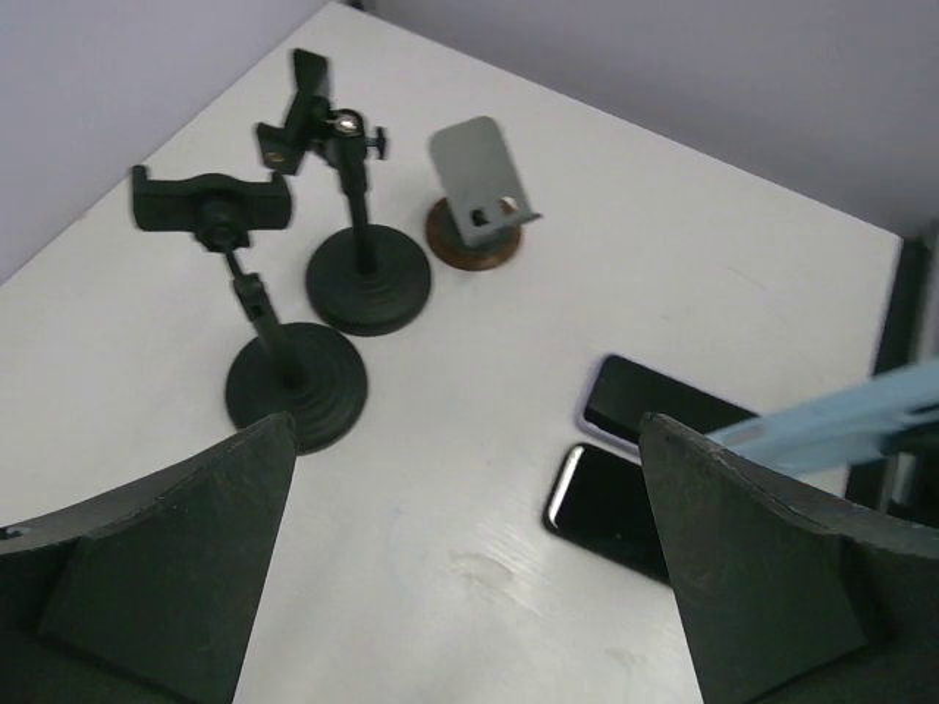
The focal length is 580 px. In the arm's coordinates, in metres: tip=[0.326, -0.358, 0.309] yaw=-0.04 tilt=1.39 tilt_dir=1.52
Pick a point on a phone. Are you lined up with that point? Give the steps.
Phone: at (597, 506)
Going straight down, the gripper lands at: (440, 586)
Gap right in the image ≈ 0.116 m
Gap up in the image ≈ 0.057 m
Image right, in the arm's axes = (cos(yaw), sin(yaw)) = (cos(-0.04), sin(-0.04)) = (0.999, -0.040)
Image up, in the arm's axes = (-sin(yaw), cos(yaw)) = (0.040, 0.999)
Move = gap right · image right + gap up · image up = 0.116 · (0.999, -0.040) + 0.057 · (0.040, 0.999) = (0.118, 0.052) m
Target = tip + move = (0.326, -0.358) + (0.118, 0.052) = (0.444, -0.306) m
Distance to move = √(0.118² + 0.052²) = 0.129 m
Lined up (within 0.02 m)? 0.129 ≥ 0.02, so no
